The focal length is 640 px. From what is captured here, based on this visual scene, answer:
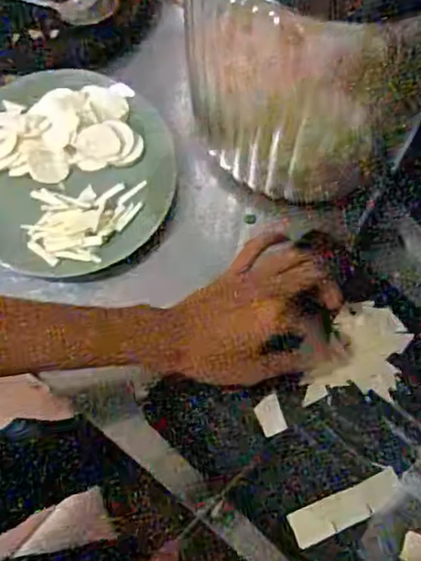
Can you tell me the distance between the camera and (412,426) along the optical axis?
524 millimetres

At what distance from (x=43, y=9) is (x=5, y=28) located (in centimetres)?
4.3

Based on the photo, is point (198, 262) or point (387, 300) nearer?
point (387, 300)

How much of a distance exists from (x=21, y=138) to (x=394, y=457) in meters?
0.44

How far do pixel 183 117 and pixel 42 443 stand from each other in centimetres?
32.3

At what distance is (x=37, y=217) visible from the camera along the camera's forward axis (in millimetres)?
604

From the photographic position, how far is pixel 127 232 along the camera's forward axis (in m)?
0.59

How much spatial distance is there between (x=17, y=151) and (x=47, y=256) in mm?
106

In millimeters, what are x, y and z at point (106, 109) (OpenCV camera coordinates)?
(-99, -165, 629)

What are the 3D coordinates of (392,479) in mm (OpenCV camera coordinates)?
(147, 161, 506)

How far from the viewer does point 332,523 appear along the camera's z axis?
50.7 centimetres

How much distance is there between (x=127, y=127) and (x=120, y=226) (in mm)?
100

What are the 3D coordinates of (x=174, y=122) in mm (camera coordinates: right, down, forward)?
(-34, -152, 622)

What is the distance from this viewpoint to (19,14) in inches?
26.93

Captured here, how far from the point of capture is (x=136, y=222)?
0.60 metres

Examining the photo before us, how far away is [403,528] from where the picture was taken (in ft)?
1.62

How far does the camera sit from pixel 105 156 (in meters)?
0.62

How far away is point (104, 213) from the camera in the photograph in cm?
60.6

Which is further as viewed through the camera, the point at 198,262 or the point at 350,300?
the point at 198,262

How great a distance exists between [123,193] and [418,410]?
33.4 centimetres

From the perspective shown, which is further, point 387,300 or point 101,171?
point 101,171
